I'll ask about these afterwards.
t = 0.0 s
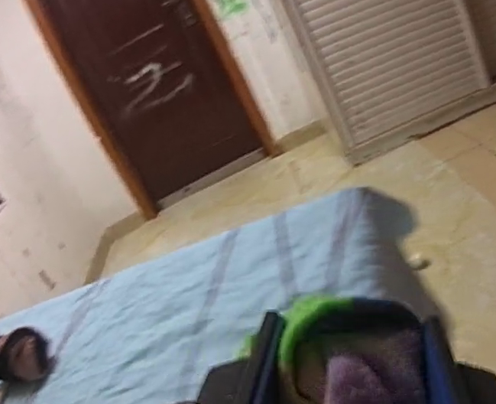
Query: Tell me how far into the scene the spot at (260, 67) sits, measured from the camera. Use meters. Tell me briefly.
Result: Its depth is about 2.53 m.
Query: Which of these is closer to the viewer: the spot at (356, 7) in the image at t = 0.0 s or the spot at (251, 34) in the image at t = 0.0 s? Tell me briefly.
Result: The spot at (356, 7) in the image at t = 0.0 s is in front.
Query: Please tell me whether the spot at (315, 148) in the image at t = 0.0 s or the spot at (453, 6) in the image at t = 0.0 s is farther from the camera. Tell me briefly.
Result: The spot at (315, 148) in the image at t = 0.0 s lies farther out.
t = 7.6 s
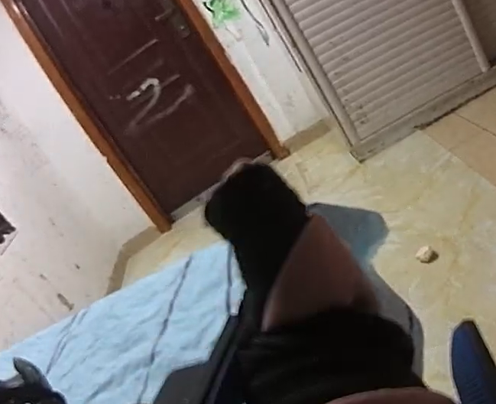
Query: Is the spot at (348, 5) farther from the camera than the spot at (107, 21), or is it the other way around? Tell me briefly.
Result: The spot at (107, 21) is farther.
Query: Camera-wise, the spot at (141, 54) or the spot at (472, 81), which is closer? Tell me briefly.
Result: The nearer one is the spot at (472, 81).
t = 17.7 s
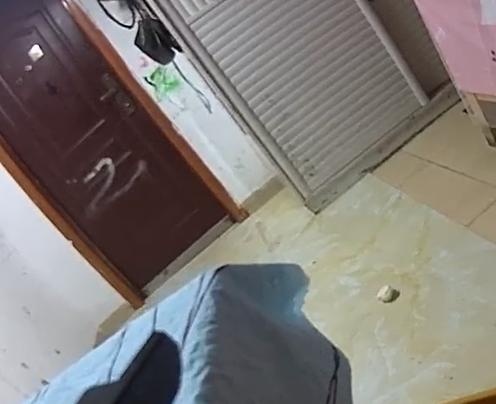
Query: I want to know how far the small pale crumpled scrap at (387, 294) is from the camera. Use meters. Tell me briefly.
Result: The camera is 1.40 m from the small pale crumpled scrap at (387, 294).
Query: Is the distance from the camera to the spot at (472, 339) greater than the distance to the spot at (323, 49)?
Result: No.
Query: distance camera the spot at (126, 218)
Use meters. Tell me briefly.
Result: Maybe 2.72 m.
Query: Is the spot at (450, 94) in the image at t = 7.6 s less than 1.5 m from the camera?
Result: No.
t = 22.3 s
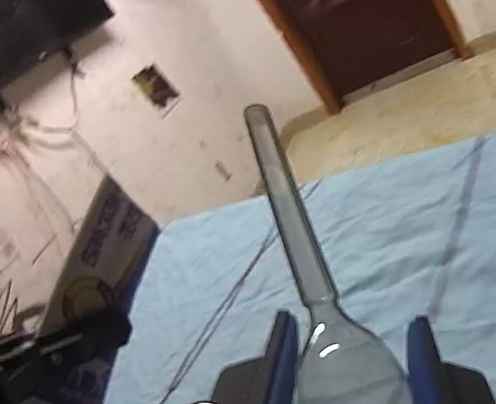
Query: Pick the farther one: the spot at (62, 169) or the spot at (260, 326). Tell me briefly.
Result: My answer is the spot at (62, 169).
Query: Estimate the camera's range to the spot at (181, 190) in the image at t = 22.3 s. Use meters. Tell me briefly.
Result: Looks like 1.91 m.
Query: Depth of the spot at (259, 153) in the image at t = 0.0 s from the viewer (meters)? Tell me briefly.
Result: It's roughly 2.75 m from the lens.
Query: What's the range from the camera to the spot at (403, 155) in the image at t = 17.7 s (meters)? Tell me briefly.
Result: The camera is 2.05 m from the spot at (403, 155) in the image at t = 17.7 s.
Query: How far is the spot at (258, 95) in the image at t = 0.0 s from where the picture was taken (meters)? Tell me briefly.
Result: Close to 2.60 m.
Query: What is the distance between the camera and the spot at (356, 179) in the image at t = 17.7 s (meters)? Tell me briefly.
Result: 2.16 m.
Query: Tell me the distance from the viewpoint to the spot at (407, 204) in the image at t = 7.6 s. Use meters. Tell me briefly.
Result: 1.63 m.
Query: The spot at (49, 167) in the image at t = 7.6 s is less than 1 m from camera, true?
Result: No.
